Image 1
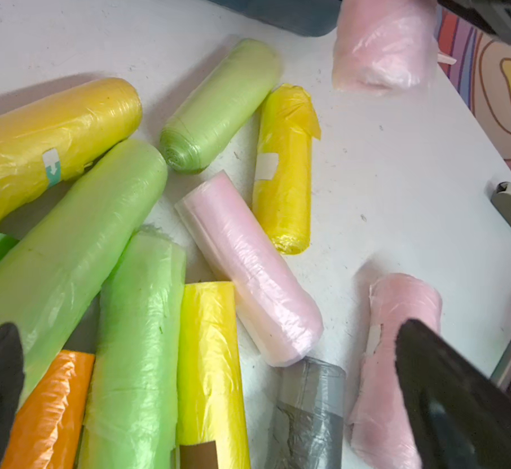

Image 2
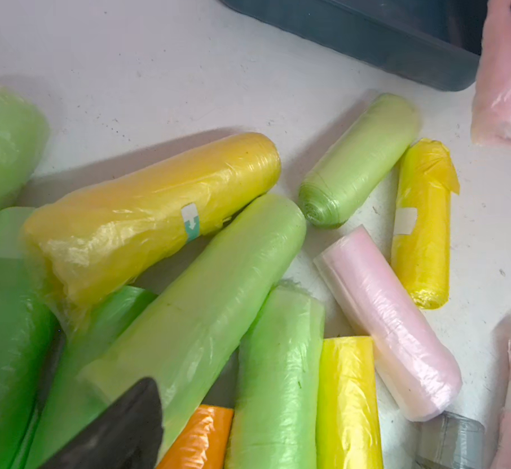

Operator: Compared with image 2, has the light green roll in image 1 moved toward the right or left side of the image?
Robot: Left
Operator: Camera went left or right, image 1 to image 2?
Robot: Left
